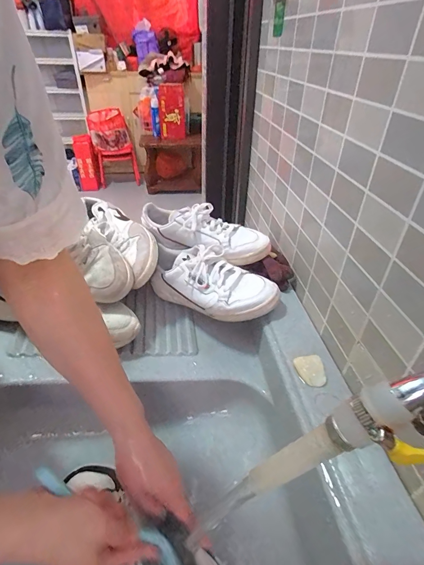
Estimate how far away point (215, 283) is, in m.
0.53
